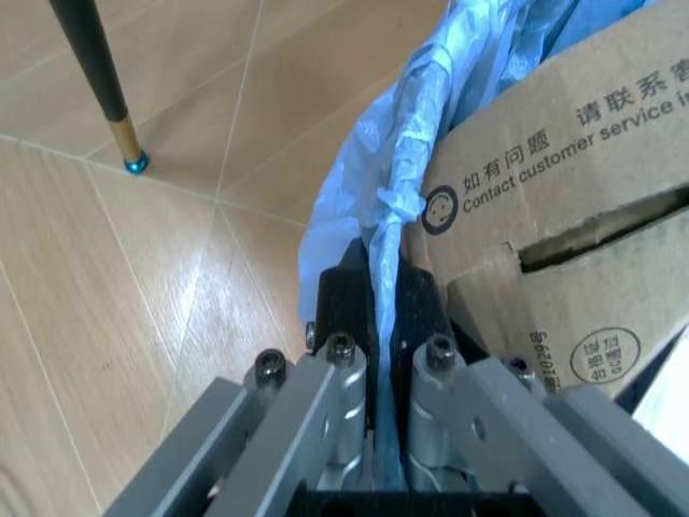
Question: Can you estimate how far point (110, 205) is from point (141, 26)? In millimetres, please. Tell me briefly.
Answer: Just about 235 millimetres.

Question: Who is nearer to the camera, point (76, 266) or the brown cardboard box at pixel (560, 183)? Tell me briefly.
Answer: Closer: the brown cardboard box at pixel (560, 183)

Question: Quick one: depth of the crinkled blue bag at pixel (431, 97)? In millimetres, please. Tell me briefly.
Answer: Depth: 115 millimetres.

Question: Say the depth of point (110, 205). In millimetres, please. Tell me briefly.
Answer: I'd say 510 millimetres.

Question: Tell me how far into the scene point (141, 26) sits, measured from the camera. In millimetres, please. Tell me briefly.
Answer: It's about 571 millimetres away.

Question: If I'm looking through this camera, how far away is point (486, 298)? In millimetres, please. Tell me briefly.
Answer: Maybe 128 millimetres.

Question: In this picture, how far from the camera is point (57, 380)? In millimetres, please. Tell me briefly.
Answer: About 459 millimetres from the camera.

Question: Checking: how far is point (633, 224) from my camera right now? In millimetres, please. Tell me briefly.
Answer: About 110 millimetres.

